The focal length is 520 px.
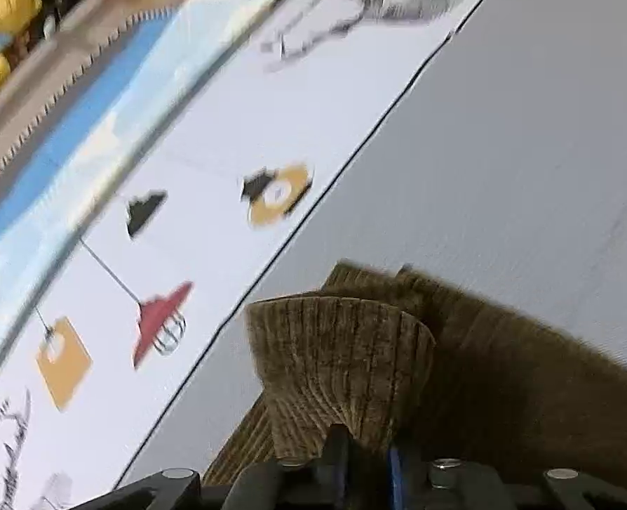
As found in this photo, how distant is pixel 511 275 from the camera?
25.1 centimetres

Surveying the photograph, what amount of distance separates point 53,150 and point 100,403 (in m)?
0.68

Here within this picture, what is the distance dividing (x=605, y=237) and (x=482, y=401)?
10.4 cm

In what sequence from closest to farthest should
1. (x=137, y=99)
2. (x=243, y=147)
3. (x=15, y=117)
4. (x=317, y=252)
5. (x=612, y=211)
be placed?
1. (x=612, y=211)
2. (x=317, y=252)
3. (x=243, y=147)
4. (x=137, y=99)
5. (x=15, y=117)

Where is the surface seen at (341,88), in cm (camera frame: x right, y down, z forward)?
(2.2, -14.6, 44.3)

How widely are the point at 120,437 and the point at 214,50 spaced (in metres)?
0.51

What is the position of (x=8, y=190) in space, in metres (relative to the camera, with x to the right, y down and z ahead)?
(-0.629, -0.146, 0.943)

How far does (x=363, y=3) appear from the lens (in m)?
0.52

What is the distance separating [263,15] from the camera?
655mm

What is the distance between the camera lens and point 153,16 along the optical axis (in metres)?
1.09

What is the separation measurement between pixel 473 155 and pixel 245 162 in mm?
215

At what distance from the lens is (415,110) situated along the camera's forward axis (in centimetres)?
36.8

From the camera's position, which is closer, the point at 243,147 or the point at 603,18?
the point at 603,18

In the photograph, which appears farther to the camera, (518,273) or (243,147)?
(243,147)

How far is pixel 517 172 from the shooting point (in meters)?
0.28

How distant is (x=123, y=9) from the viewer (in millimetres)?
1205

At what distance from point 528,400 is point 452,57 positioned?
0.929 feet

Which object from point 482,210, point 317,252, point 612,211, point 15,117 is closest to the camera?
point 612,211

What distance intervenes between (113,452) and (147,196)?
0.28 meters

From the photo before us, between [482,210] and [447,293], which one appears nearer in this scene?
[447,293]

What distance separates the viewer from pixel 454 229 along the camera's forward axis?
0.29 metres

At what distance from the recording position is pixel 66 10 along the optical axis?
120.0 cm

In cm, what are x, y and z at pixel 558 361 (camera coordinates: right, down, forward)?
(10.5, 4.4, 20.3)
